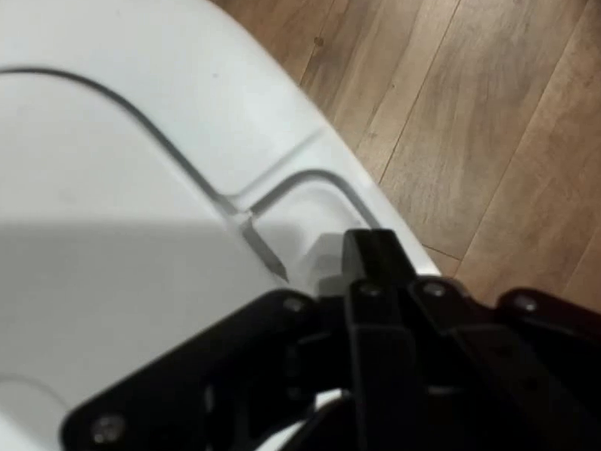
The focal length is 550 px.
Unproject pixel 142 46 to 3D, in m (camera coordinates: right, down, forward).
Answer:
(-0.050, -0.056, 0.171)

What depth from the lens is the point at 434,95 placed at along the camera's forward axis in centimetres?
74.5

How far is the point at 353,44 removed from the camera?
72.8cm

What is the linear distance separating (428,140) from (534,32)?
0.191 meters

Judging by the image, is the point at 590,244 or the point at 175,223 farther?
the point at 590,244

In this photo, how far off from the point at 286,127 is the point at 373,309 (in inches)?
3.07

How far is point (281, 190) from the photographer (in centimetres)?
17.9

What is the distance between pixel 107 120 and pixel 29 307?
0.217ft

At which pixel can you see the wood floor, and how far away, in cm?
(543, 130), 75.8 cm

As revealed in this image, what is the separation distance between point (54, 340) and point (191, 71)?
0.098 meters

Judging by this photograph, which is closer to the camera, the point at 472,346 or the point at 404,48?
the point at 472,346

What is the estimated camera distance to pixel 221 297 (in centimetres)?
17.9

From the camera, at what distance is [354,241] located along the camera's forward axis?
0.160 m

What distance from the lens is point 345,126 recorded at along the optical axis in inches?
29.51

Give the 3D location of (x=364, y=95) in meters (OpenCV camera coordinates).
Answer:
(0.084, -0.174, 0.742)

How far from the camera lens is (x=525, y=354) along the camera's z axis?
10.0cm

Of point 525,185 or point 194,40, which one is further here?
point 525,185

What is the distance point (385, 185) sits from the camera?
2.516ft
